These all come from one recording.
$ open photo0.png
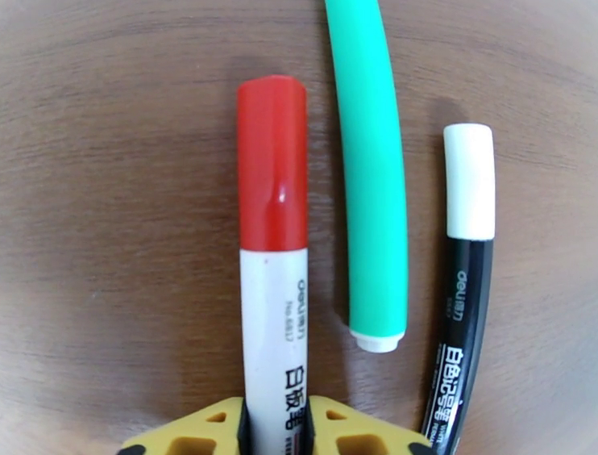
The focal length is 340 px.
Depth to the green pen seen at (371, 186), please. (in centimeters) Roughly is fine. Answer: 8 cm.
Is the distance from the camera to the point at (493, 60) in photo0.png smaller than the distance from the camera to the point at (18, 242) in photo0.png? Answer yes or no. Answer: No.
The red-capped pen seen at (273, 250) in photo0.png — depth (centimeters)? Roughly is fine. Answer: 7 cm.
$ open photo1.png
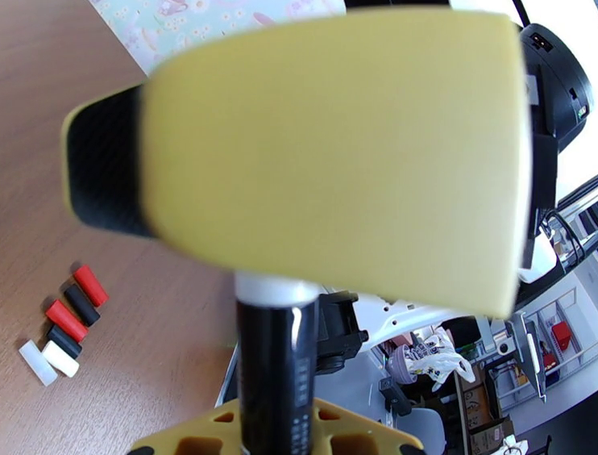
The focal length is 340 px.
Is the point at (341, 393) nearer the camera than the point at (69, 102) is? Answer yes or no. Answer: No.
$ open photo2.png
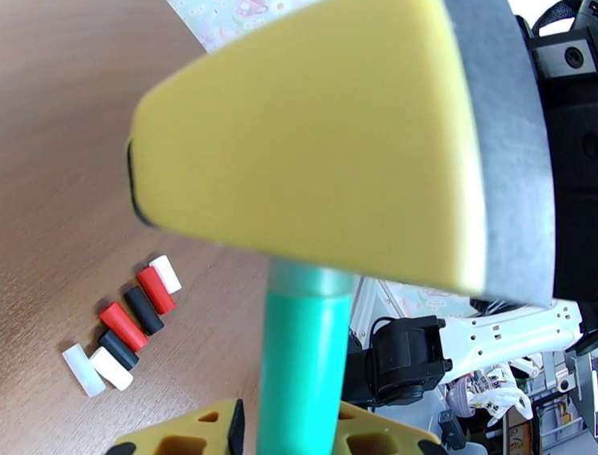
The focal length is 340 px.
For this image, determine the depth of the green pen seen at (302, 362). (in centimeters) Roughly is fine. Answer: 5 cm.
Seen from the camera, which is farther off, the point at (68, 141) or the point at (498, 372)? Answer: The point at (498, 372).
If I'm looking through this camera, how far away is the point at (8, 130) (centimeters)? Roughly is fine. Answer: 19 cm.
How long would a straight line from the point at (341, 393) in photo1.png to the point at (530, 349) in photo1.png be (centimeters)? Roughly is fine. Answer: 38 cm.
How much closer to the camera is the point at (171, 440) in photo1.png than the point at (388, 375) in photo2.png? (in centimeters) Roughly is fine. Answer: 24 cm.
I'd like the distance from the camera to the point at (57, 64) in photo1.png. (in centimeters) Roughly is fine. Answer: 32 cm.
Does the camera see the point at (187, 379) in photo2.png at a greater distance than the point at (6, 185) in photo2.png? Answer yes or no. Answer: Yes.
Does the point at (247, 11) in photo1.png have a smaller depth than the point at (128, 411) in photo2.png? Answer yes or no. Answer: No.
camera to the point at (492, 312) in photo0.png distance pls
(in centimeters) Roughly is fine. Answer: 10 cm.
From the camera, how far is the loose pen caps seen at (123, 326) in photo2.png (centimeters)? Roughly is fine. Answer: 21 cm.
